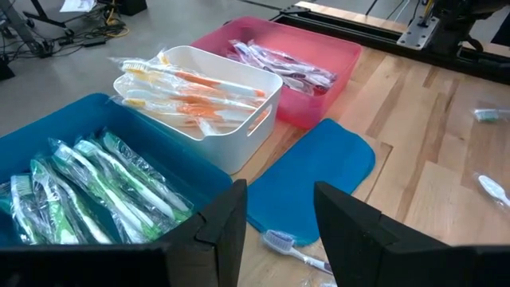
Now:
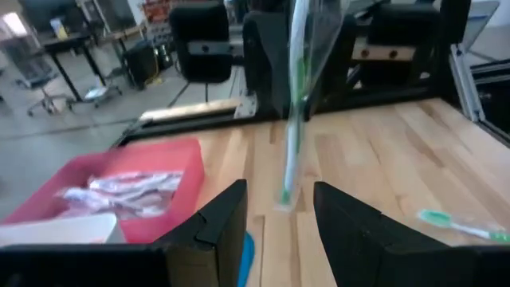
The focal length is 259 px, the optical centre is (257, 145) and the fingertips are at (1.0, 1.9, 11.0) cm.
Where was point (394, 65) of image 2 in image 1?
out of view
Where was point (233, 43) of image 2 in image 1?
out of view
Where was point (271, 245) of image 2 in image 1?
[389, 171]
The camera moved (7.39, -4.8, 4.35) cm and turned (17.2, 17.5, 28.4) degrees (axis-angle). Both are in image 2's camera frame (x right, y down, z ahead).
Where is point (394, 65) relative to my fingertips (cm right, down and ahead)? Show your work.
Same point in image 1: out of view, so can't triangulate
Depth ≈ 19.0 cm
Right of the camera ≈ 10.2 cm
Down from the camera ≈ -5.9 cm
Offset = (right, down, depth) - fingertips = (10.2, -5.9, 19.0) - (1.0, 1.9, 11.0) = (9.2, -7.8, 8.0) cm
Between the fingers? no
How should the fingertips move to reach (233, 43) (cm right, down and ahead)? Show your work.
Same point in image 1: out of view, so can't triangulate
Depth ≈ 19.5 cm
Right of the camera = (x - centre x) · depth / focal length = (233 - 257) · 19.5 / 259 = -1.8 cm
Down from the camera = (y - centre y) · depth / focal length = (43 - 145) · 19.5 / 259 = -7.7 cm
Offset = (right, down, depth) - fingertips = (-1.8, -7.7, 19.5) - (1.0, 1.9, 11.0) = (-2.8, -9.6, 8.5) cm
Between the fingers? no
